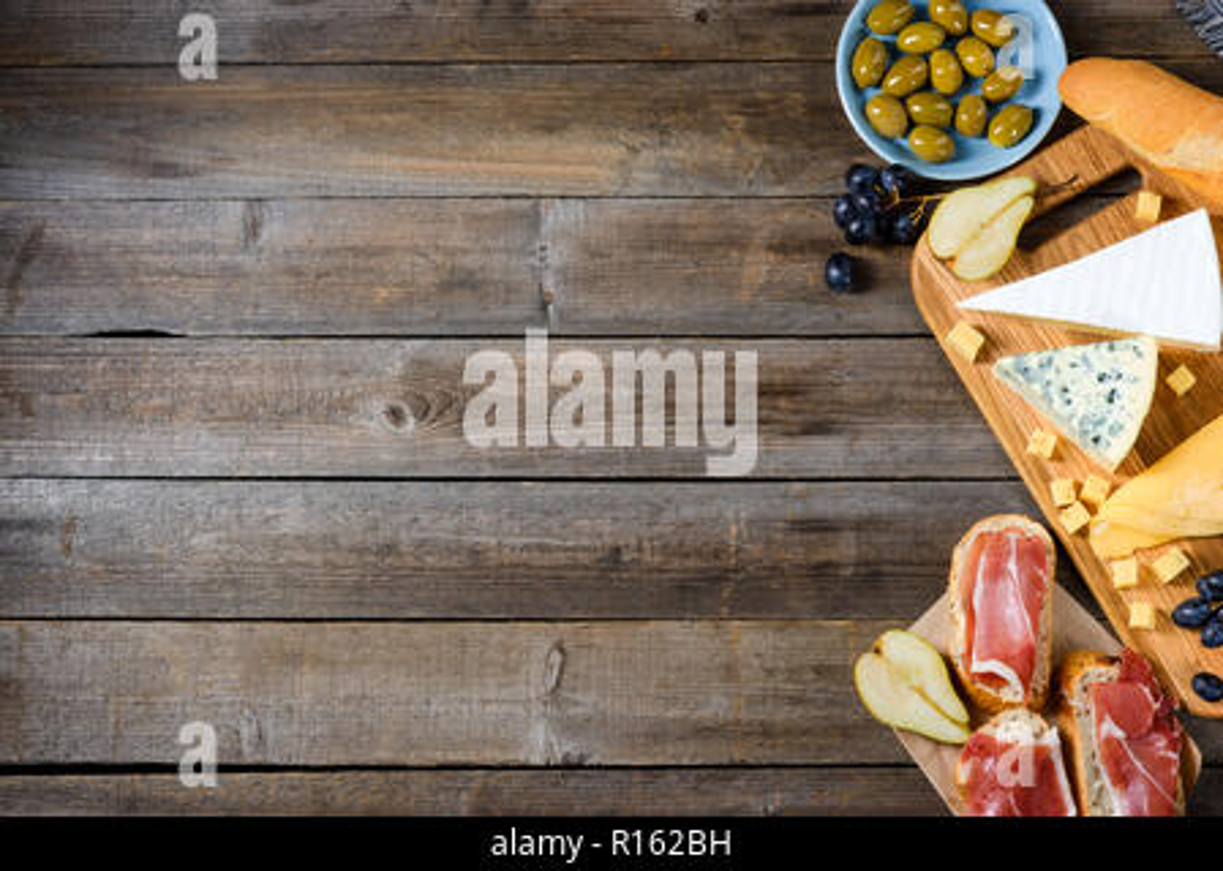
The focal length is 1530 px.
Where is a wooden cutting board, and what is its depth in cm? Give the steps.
Location: (1066, 641)
Edge pixels: (897, 730), (1191, 736)
Size in the image = √((1191 - 897)² + (736 - 730)²) = 294 px
Real size ≈ 16.5 cm
Distance from the camera = focal length × real size / size in the image = 1530 × 16.5 / 294 = 85.9 cm
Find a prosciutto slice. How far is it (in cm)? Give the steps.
Location: (1003, 605)
Edge pixels: (998, 687), (1006, 529)
Size in the image = √((1006 - 998)² + (687 - 529)²) = 158 px
Real size ≈ 8.6 cm
Distance from the camera = focal length × real size / size in the image = 1530 × 8.6 / 158 = 83.3 cm
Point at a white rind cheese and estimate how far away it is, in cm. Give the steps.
Location: (1129, 287)
Edge pixels: (960, 306), (1218, 278)
Size in the image = √((1218 - 960)² + (306 - 278)²) = 260 px
Real size ≈ 14.5 cm
Distance from the camera = focal length × real size / size in the image = 1530 × 14.5 / 260 = 85.3 cm
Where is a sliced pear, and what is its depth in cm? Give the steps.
Location: (900, 700)
Edge pixels: (853, 668), (962, 741)
Size in the image = √((962 - 853)² + (741 - 668)²) = 131 px
Real size ≈ 7.2 cm
Distance from the camera = focal length × real size / size in the image = 1530 × 7.2 / 131 = 84.1 cm
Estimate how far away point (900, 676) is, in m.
0.845
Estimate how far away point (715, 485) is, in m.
0.890
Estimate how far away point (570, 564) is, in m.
0.887
